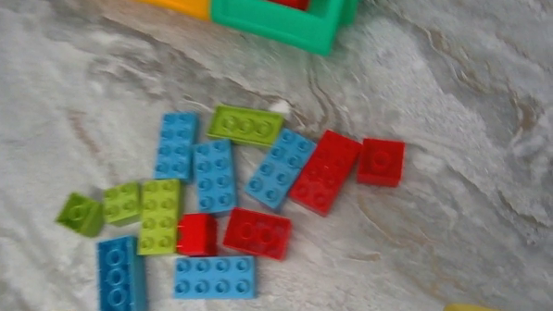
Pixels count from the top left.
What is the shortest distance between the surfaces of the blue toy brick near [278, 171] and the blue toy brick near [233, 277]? 4.1 centimeters
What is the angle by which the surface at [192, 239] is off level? 3 deg
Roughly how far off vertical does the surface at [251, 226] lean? 84 deg
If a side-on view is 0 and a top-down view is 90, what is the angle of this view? 66 deg
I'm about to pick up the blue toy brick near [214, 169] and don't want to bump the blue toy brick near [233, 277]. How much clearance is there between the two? 3.5 centimeters
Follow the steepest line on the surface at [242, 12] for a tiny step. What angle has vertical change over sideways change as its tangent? 49 deg
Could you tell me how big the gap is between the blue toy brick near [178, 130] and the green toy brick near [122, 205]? 1.5 centimeters
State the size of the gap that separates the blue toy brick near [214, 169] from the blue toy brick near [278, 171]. 0.9 centimeters
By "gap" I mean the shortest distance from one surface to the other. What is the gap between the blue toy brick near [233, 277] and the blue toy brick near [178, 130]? 6.5 centimeters
